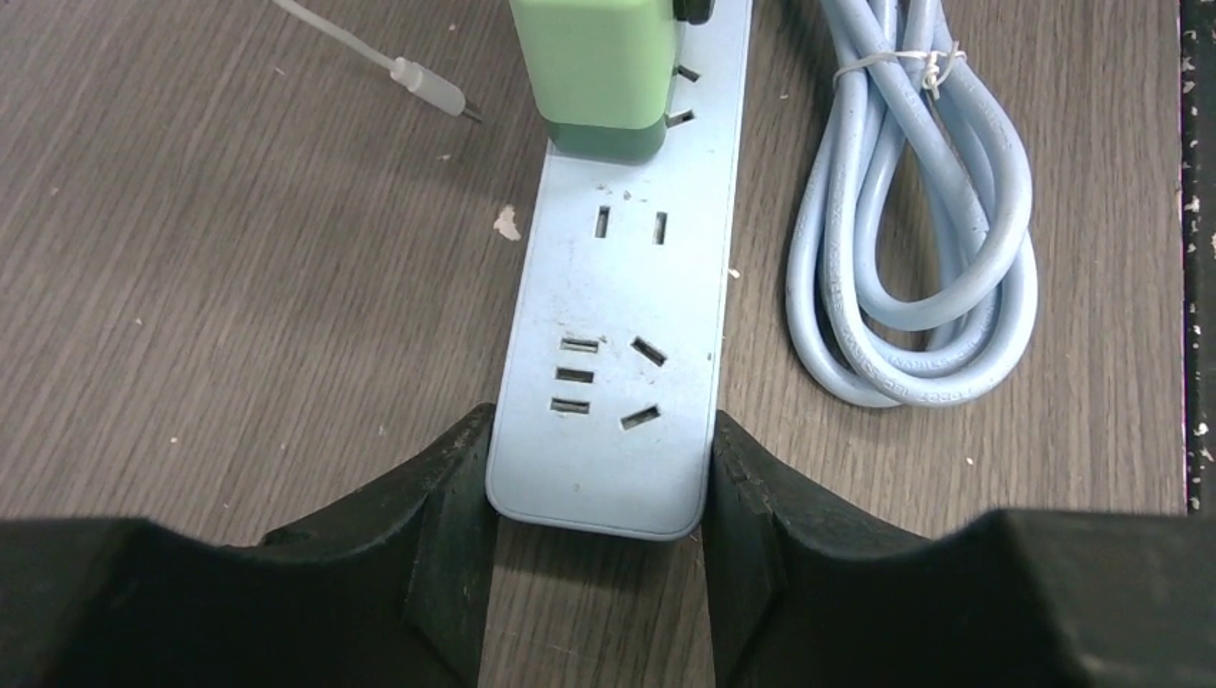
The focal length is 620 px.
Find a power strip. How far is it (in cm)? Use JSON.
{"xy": [597, 469], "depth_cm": 12.0}
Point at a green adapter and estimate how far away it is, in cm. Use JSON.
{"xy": [601, 43], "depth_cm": 10.6}
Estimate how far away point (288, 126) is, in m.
0.17
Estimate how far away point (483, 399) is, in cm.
15.5
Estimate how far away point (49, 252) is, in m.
0.16
